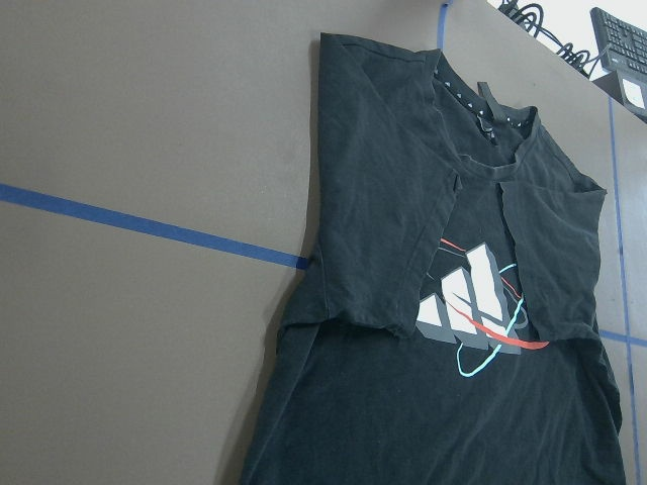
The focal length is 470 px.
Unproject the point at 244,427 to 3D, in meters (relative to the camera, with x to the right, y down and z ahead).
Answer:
(-0.056, 0.129, 0.332)

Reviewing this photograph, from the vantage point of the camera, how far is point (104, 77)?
319mm

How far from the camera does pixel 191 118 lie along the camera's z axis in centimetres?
35.0

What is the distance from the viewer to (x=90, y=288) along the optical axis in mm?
291

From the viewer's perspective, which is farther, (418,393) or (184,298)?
(418,393)

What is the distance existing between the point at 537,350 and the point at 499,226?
148 mm

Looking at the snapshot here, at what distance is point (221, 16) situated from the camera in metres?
0.380

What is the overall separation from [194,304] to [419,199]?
0.810 feet

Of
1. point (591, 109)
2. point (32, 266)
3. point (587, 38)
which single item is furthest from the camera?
point (587, 38)

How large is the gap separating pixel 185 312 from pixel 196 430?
0.258 ft

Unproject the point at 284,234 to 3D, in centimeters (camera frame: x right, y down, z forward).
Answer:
(-3.2, -0.8, 37.9)

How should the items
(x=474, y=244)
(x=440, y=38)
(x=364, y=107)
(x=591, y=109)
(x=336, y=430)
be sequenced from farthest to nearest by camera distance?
(x=591, y=109) > (x=440, y=38) > (x=474, y=244) > (x=364, y=107) > (x=336, y=430)

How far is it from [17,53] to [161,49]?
0.093m

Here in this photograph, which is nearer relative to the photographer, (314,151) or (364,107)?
(314,151)

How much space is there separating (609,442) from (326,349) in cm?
42.5

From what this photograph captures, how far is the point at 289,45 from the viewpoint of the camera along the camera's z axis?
1.364 feet

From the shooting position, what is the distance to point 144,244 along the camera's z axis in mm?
314

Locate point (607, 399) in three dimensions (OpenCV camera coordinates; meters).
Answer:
(0.351, 0.192, 0.581)

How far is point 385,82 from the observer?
18.54 inches

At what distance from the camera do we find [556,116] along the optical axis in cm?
66.6

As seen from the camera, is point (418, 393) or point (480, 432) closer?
point (418, 393)

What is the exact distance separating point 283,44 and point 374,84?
0.100 meters

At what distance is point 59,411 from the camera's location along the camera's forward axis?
27.1 cm
